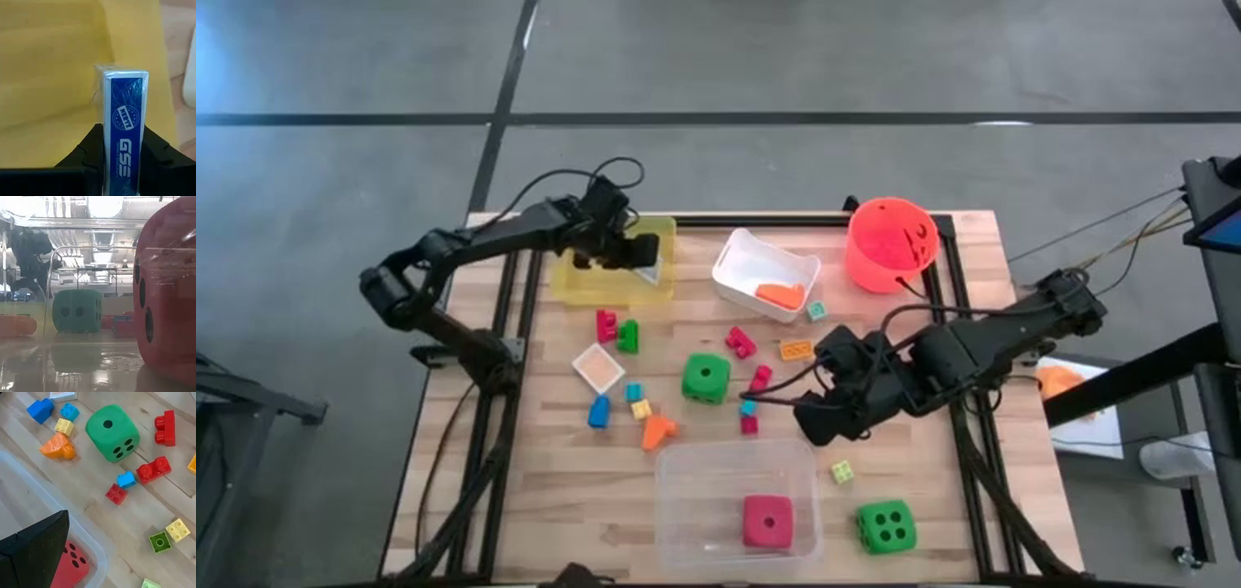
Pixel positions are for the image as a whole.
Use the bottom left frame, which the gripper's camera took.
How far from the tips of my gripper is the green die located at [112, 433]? approx 237 mm
